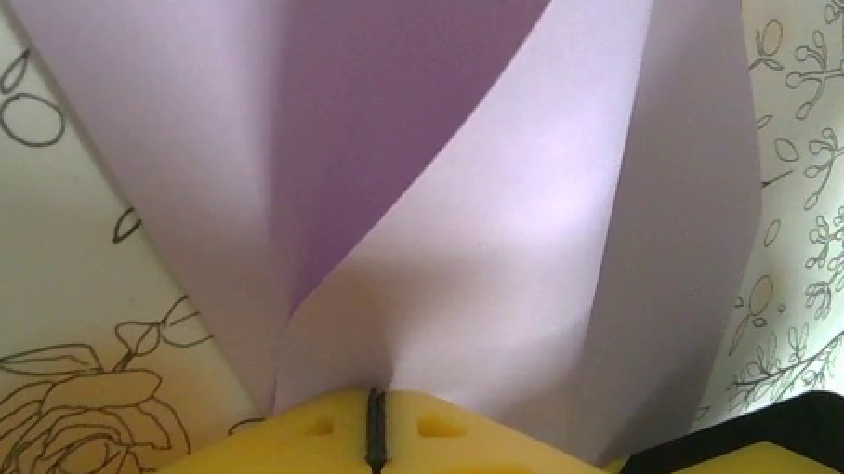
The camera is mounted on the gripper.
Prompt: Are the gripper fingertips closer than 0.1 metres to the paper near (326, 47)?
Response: yep

